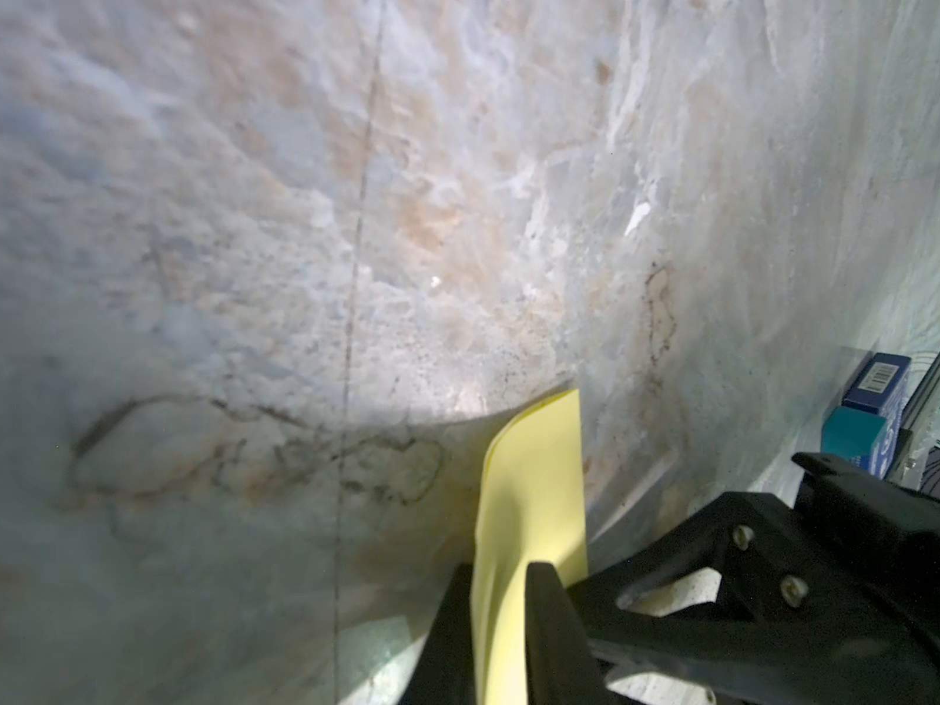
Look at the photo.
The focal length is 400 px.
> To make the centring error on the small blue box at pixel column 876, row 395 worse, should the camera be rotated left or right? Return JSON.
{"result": "left"}
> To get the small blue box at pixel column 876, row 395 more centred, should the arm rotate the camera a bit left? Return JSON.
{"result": "no"}
